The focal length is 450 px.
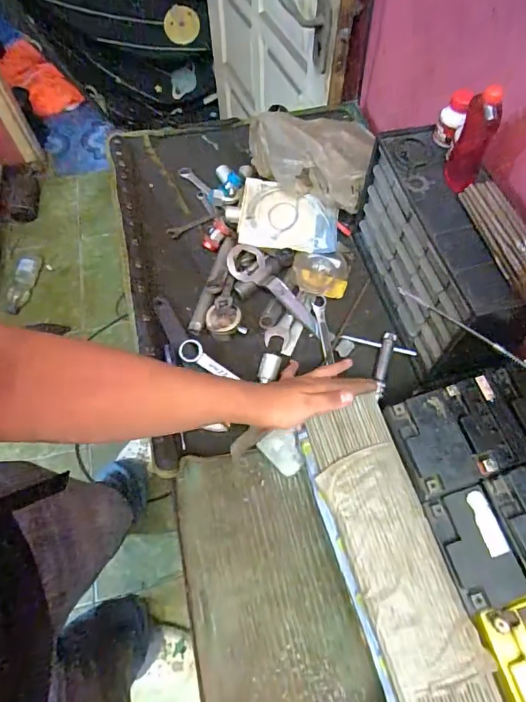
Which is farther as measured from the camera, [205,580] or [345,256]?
[345,256]

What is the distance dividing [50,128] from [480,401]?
2.143 meters

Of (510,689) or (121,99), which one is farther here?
(121,99)

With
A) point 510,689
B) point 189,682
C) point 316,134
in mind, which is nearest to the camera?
point 510,689

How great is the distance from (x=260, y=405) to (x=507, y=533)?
0.298m

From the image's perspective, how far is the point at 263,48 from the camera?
110.6 centimetres

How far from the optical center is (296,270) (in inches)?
27.95

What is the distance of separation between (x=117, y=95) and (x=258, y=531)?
190.4 cm

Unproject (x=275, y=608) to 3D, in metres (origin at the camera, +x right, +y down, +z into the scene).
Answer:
(0.017, 0.295, 0.553)

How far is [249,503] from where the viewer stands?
0.596 meters

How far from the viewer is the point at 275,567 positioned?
22.44 inches

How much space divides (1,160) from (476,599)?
6.500ft

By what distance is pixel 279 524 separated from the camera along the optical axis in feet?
1.932

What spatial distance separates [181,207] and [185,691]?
1.097m

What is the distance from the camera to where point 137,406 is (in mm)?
436

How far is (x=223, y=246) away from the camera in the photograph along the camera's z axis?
72.7 centimetres

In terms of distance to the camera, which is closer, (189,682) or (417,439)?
(417,439)

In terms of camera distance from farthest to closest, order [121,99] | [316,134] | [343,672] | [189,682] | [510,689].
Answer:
[121,99]
[189,682]
[316,134]
[343,672]
[510,689]

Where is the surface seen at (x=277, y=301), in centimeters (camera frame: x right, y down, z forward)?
(2.4, -7.9, 69.5)

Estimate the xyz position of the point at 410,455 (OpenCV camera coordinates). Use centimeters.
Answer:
(17.2, 11.9, 52.7)

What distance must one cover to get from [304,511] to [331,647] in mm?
141

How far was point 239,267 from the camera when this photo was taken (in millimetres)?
714

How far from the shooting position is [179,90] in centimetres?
174.4
